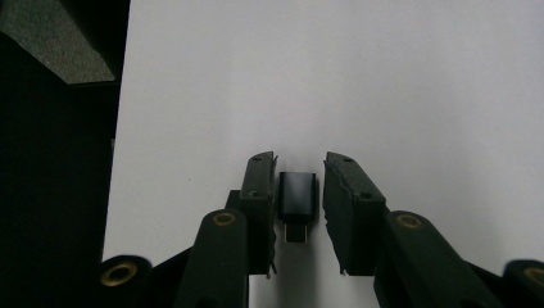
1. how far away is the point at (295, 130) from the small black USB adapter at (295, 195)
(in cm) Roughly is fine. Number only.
3
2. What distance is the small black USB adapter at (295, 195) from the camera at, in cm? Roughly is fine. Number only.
10
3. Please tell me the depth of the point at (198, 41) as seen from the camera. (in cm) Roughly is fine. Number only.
13
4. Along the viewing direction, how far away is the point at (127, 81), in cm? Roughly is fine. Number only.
13
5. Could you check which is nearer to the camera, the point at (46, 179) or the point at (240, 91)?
point at (240, 91)
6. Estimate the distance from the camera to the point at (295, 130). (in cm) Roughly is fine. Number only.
12
